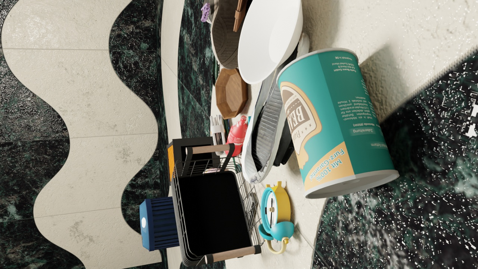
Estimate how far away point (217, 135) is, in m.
0.93
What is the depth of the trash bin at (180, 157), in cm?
111.0
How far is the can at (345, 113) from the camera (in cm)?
39.2
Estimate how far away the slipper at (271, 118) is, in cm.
56.7
